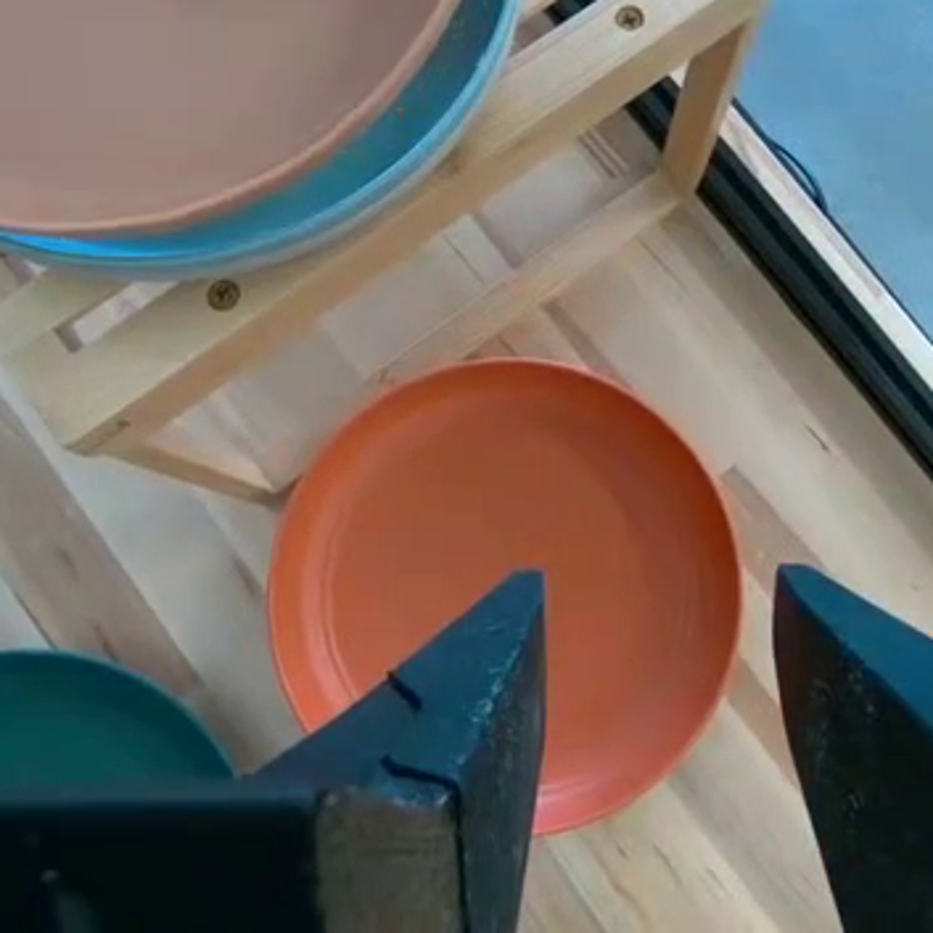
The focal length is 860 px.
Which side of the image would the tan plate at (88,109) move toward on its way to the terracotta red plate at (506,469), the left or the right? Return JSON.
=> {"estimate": "right"}
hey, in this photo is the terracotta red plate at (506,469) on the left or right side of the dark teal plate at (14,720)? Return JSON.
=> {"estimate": "right"}
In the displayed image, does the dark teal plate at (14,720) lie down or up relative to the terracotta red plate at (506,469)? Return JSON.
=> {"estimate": "down"}
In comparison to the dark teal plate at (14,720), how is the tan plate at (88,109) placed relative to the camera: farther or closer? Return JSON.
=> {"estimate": "closer"}
